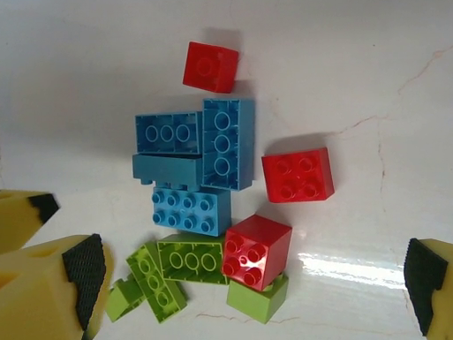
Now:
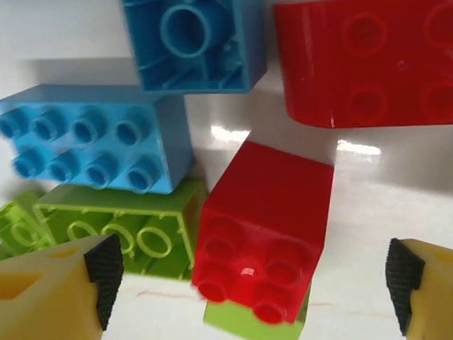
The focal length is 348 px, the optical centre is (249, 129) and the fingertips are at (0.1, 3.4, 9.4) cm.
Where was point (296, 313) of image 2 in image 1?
[259, 279]
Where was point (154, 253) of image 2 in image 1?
[208, 268]
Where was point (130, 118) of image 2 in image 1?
[206, 199]
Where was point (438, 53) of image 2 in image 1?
[304, 174]
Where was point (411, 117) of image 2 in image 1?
[300, 198]
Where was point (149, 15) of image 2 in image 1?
[211, 159]
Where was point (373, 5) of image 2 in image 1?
[283, 158]
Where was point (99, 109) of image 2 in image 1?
[193, 194]
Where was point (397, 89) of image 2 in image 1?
[294, 187]
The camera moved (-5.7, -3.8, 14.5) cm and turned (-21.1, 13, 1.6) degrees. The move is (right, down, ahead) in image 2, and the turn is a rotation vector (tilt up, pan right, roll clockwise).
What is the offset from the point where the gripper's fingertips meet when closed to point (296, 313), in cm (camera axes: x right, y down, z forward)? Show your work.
Same point in image 1: (259, 279)
Lens distortion: small
Corrected for the turn = (259, 279) rotated by (21.1, -13, -1.6) degrees = (183, 144)
Disparity in y = 144 - 313 = -169 px
Pixels from centre = 144 - 129 = 15 px
Depth = (focal length * move down - pixels from centre * move ahead) / disparity = (348 * (-3.8) - 15 * 14.5) / (-169) = (-1322.4 - 217.5) / (-169) = -1539.9 / (-169) = 9.1 cm
Right of the camera = (x - centre x) * depth / focal length = (296 - 249) * 9.1 / 348 = 1.2 cm
Down from the camera = (y - centre y) * depth / focal length = (313 - 129) * 9.1 / 348 = 4.8 cm
Offset = (right, down, depth) - fingertips = (1.2, 4.8, 9.1) - (0.1, 3.4, 9.4) = (1.1, 1.4, -0.3) cm
Between the fingers? maybe
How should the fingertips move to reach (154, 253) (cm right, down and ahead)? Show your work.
Same point in image 1: (208, 268)
Lens distortion: small
Corrected for the turn = (208, 268) rotated by (21.1, -13, -1.6) degrees = (132, 138)
Disparity in y = 138 - 253 = -115 px
Pixels from centre = 138 - 129 = 9 px
Depth = (focal length * move down - pixels from centre * move ahead) / disparity = (348 * (-3.8) - 9 * 14.5) / (-115) = (-1322.4 - 130.5) / (-115) = -1452.9 / (-115) = 12.6 cm
Right of the camera = (x - centre x) * depth / focal length = (154 - 249) * 12.6 / 348 = -3.4 cm
Down from the camera = (y - centre y) * depth / focal length = (253 - 129) * 12.6 / 348 = 4.5 cm
Offset = (right, down, depth) - fingertips = (-3.4, 4.5, 12.6) - (0.1, 3.4, 9.4) = (-3.5, 1.1, 3.2) cm
Between the fingers? no
